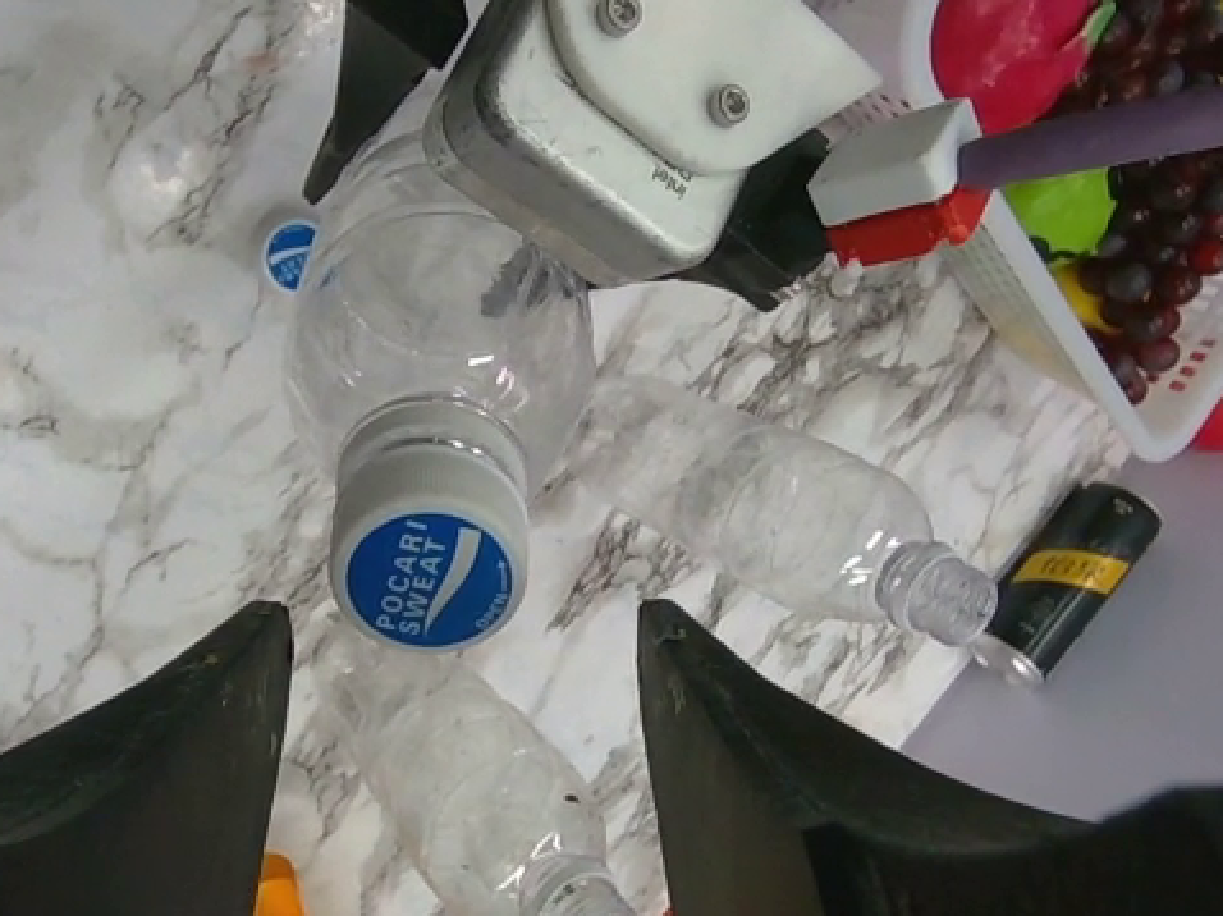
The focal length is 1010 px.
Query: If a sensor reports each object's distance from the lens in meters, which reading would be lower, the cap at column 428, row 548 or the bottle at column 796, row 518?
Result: the cap
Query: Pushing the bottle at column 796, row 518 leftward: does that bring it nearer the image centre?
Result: yes
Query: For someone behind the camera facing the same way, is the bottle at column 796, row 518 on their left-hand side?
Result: no
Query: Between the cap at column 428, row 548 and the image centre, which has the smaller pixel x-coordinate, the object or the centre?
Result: the object
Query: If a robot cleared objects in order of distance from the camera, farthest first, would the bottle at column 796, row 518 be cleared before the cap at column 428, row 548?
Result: yes
